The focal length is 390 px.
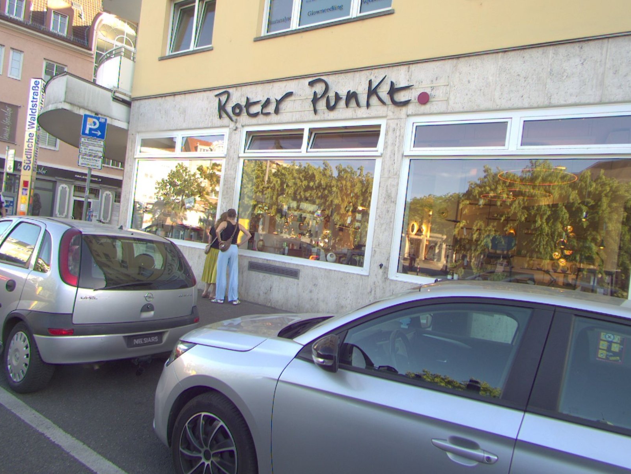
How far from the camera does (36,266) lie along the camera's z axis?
3383 millimetres

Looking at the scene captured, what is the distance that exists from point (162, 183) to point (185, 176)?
79cm

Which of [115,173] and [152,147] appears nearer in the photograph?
[152,147]

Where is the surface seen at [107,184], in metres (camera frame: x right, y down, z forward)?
(-13.59, -3.28, 25.74)

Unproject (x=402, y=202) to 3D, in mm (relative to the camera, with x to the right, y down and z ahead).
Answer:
(1436, -537, 6410)

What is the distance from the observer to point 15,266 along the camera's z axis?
11.6 ft

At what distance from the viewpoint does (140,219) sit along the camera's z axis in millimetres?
10410

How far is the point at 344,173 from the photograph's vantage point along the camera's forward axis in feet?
40.2

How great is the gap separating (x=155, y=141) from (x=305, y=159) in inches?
213

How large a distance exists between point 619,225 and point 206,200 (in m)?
13.3

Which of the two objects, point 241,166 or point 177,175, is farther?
point 177,175

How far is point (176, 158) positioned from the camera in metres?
9.37

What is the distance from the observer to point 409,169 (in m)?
6.35

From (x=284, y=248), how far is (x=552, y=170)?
16.5ft

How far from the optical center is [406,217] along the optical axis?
6.61 m

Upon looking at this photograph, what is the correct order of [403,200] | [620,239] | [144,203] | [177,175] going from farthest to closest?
[177,175]
[144,203]
[620,239]
[403,200]

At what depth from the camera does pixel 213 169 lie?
52.8 feet

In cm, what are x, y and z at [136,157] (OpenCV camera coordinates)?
(-457, -194, 1003)

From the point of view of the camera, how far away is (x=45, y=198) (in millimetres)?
24034

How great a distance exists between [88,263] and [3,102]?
25.9 m

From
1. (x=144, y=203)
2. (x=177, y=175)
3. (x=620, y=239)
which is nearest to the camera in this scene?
(x=620, y=239)

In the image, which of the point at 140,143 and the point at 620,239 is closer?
the point at 620,239

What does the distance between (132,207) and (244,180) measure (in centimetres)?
366
